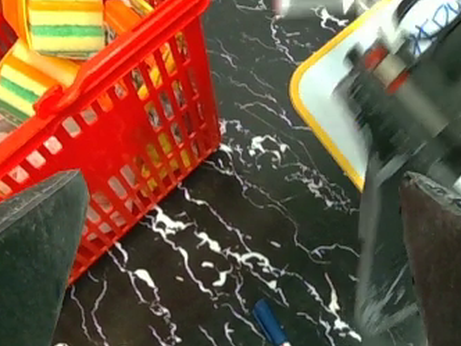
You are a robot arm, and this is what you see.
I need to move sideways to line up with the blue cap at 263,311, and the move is 1.8 cm to the right.
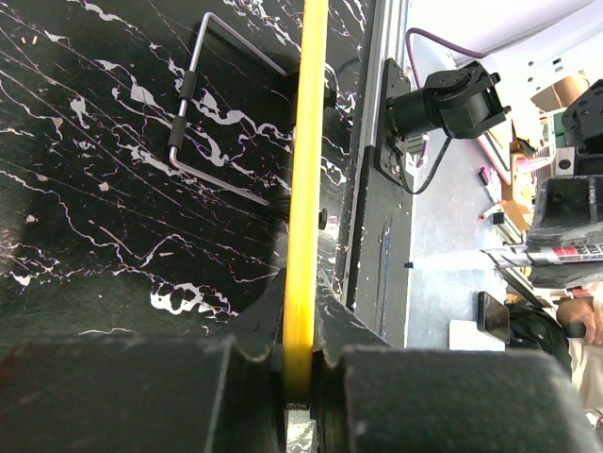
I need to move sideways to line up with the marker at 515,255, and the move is 9.7 cm to the right.
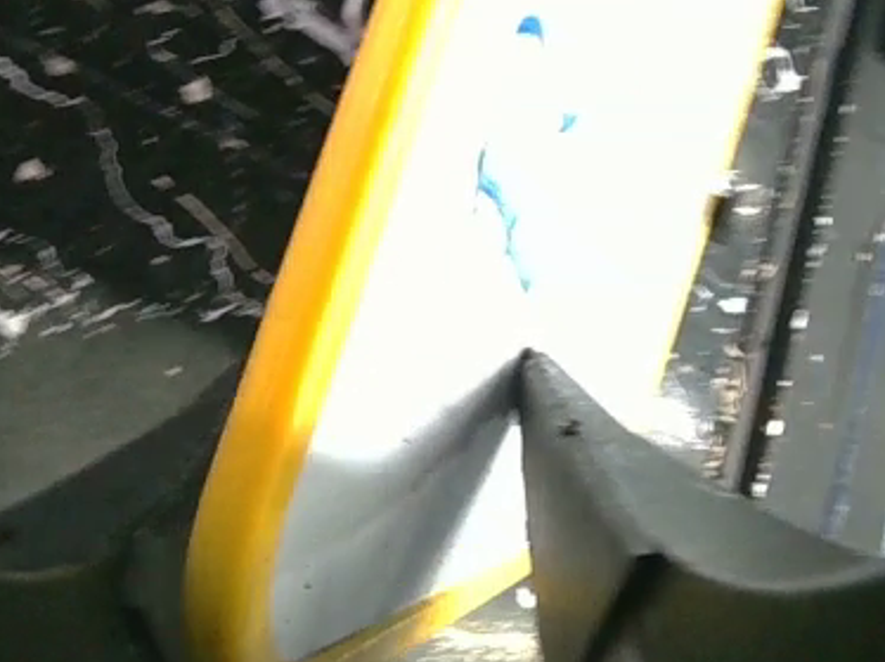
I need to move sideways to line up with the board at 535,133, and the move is 1.9 cm to the right.
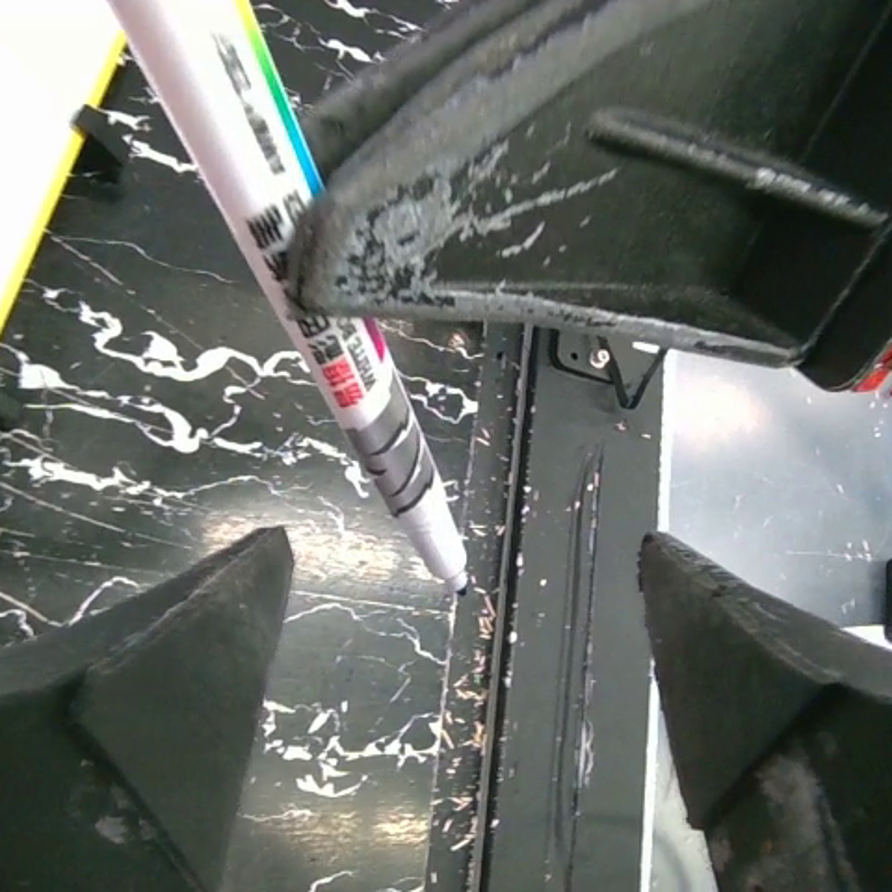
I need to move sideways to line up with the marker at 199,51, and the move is 2.0 cm to the left.
